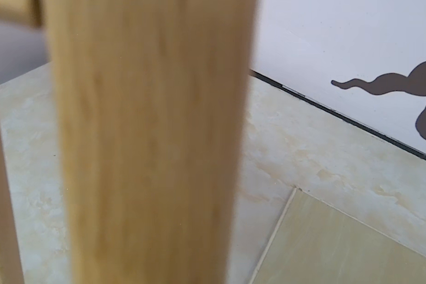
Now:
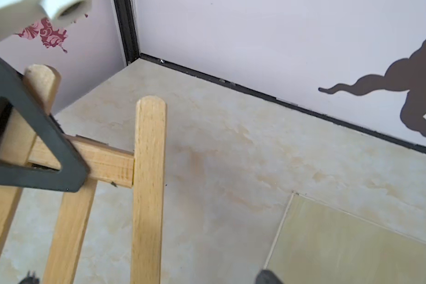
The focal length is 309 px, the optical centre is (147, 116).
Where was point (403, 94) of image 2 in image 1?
[425, 99]
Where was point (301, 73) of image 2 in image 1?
[317, 63]
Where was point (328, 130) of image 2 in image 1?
[337, 126]
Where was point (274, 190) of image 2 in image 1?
[275, 181]
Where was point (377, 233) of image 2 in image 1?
[384, 243]
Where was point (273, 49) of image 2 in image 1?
[289, 31]
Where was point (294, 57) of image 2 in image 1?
[312, 42]
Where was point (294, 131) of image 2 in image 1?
[300, 122]
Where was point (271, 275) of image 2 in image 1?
on the gripper
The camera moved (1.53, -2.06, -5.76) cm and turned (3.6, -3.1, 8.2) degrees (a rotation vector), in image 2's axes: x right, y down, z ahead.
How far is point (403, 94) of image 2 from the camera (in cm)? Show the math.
In image 1: (425, 99)
Lens distortion: small
With the camera's turn undone = (425, 99) rotated by (-3.6, 3.1, -8.2) degrees = (451, 75)
Parallax in x = 451 - 403 = 48 px
Pixels from centre = 451 - 147 = 304 px
Depth = (focal length * move right - pixels from centre * move ahead) / parallax = (309 * 1.53 - 304 * (-5.76)) / 48 = (472.77 - (-1751.04)) / 48 = 2223.81 / 48 = 46.3 cm
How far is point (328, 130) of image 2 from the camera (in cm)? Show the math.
In image 1: (337, 126)
Lens distortion: small
With the camera's turn undone = (337, 126) rotated by (-3.6, 3.1, -8.2) degrees = (362, 117)
Parallax in x = 362 - 328 = 34 px
Pixels from centre = 362 - 147 = 215 px
Depth = (focal length * move right - pixels from centre * move ahead) / parallax = (309 * 1.53 - 215 * (-5.76)) / 34 = (472.77 - (-1238.4)) / 34 = 1711.17 / 34 = 50.3 cm
